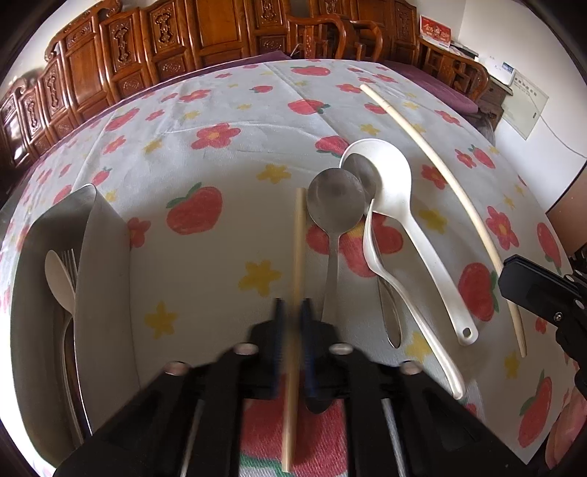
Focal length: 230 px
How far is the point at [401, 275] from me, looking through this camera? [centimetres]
14.1 centimetres
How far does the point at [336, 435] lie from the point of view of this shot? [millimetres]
93 millimetres
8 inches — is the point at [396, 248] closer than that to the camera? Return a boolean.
true
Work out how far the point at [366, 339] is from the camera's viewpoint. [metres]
0.121 metres
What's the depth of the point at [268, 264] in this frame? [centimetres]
14.5 centimetres
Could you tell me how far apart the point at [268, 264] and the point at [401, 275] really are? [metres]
0.091 metres
